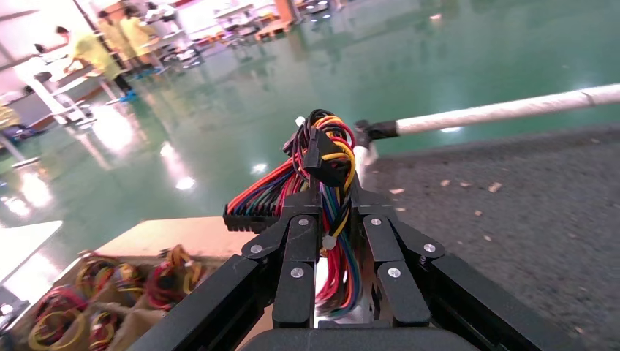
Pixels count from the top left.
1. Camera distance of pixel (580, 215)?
15.4 inches
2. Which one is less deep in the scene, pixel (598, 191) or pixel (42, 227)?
pixel (598, 191)
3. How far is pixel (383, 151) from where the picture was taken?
24.9 inches
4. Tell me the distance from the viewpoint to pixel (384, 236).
4.2 inches
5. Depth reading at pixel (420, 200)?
19.5 inches
